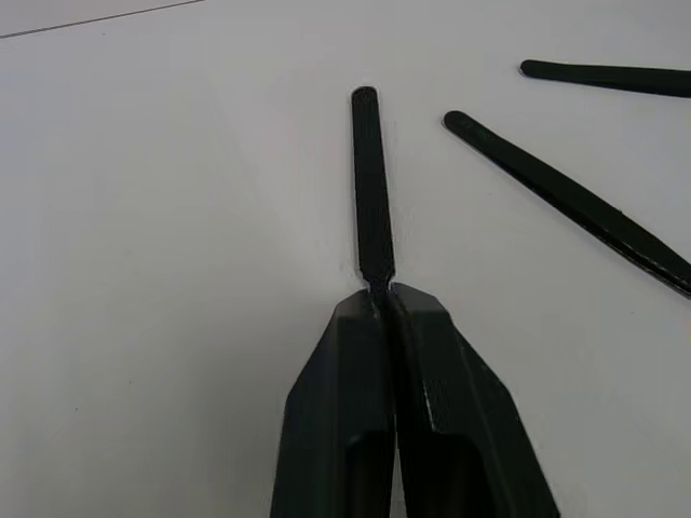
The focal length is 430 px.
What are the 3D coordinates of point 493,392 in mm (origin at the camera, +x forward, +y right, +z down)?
(64, 22, 20)

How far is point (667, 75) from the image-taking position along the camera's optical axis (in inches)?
6.02

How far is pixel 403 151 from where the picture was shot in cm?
12.9

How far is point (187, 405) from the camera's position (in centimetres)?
8.8

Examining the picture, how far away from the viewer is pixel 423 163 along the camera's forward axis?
0.416 feet

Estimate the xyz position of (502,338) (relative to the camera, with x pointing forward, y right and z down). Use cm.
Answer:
(9.8, 3.6, 1.8)

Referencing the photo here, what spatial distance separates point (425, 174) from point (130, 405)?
0.095 metres

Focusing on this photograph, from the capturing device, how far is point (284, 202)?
118 mm

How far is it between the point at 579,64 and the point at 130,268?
0.548 ft

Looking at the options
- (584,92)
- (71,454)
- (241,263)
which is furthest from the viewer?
(584,92)

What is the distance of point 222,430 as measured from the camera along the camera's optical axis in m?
0.085

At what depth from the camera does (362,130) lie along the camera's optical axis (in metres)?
0.133

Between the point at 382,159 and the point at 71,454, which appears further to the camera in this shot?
the point at 382,159

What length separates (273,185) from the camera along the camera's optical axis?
0.399 ft

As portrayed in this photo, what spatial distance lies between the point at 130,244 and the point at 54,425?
45 millimetres

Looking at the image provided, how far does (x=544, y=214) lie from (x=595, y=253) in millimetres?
16

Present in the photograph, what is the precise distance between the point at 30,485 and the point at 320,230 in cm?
8.0

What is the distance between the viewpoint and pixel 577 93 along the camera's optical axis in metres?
0.148

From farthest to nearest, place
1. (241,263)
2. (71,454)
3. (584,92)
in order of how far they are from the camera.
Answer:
(584,92), (241,263), (71,454)

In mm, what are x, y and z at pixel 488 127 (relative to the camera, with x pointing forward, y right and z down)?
(137, 46, -42)

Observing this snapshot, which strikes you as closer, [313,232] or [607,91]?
[313,232]

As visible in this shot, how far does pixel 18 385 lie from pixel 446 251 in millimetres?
103

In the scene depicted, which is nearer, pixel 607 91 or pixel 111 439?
pixel 111 439
